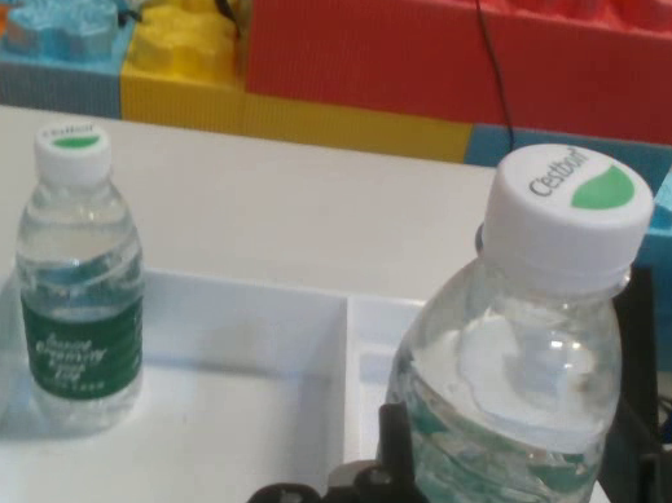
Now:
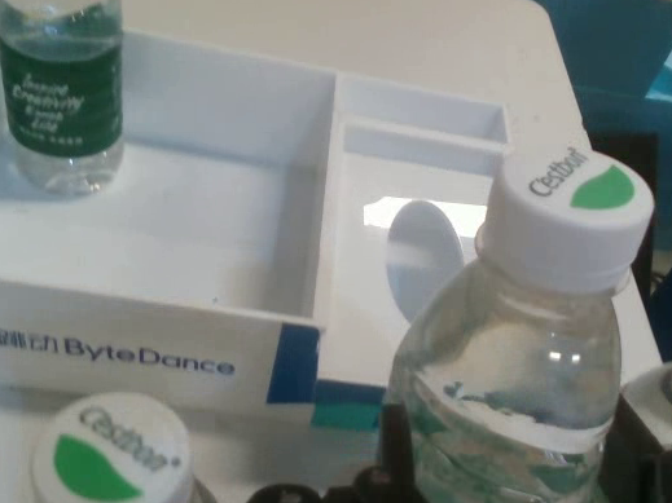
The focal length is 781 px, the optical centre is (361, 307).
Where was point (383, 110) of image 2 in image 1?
[395, 324]
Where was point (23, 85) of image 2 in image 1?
[47, 343]
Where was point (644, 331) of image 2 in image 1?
out of view
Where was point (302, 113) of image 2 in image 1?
[315, 329]
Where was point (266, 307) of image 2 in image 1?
out of view
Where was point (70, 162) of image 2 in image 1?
[91, 403]
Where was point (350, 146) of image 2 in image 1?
[366, 374]
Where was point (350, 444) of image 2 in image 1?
out of view
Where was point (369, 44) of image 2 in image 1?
[373, 234]
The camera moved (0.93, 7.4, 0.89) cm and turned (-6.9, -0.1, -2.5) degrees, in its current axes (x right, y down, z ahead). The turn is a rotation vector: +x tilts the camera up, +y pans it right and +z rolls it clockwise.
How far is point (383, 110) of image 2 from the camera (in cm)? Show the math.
Match in image 1: (395, 324)
Lens distortion: small
Corrected for the turn = (395, 324) rotated by (6.9, 0.1, 2.5) degrees = (398, 231)
Disparity in y = 231 − 110 = 121 px
Pixels from centre = 231 − 307 = -76 px
Depth = (focal length × move down − pixels from centre × move ahead) ÷ disparity = (781 × 7.4 − (-76) × 0.89) ÷ 121 = (5779.4 − (-67.64)) ÷ 121 = 5847.04 ÷ 121 = 48.3 cm
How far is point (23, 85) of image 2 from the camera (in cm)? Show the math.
Match in image 1: (47, 343)
Lens distortion: small
Corrected for the turn = (47, 343) rotated by (6.9, 0.1, 2.5) degrees = (49, 235)
Disparity in y = 235 − 85 = 150 px
Pixels from centre = 235 − 307 = -72 px
Depth = (focal length × move down − pixels from centre × move ahead) ÷ disparity = (781 × 7.4 − (-72) × 0.89) ÷ 150 = (5779.4 − (-64.08)) ÷ 150 = 5843.48 ÷ 150 = 39.0 cm
